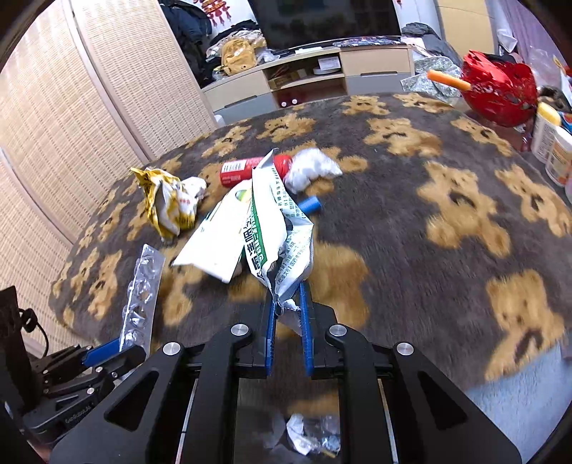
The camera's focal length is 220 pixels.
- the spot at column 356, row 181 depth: 23 centimetres
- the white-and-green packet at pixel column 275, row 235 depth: 11 centimetres
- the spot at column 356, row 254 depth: 17 centimetres
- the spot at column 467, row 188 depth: 17 centimetres
